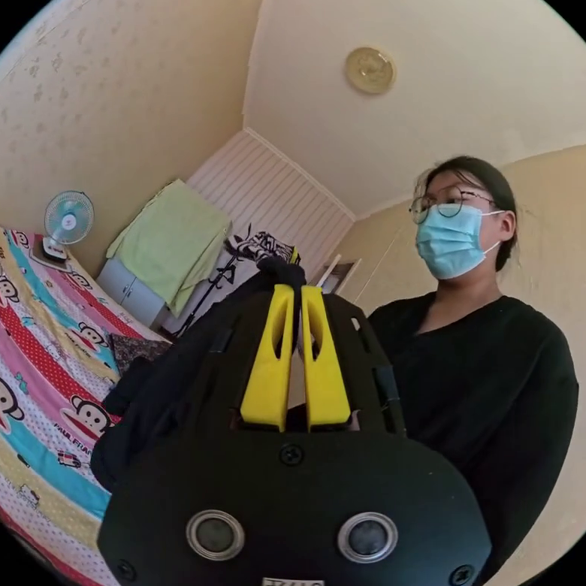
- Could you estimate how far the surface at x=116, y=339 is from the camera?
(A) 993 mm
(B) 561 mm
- (A) 993 mm
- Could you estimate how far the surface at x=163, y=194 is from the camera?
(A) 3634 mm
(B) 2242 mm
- (B) 2242 mm
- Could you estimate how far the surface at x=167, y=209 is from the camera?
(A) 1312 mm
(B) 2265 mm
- (B) 2265 mm
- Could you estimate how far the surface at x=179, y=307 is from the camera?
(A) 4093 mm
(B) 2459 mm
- (B) 2459 mm
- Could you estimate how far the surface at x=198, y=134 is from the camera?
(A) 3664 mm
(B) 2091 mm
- (B) 2091 mm
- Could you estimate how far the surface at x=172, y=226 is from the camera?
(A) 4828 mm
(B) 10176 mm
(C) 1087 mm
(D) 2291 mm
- (D) 2291 mm
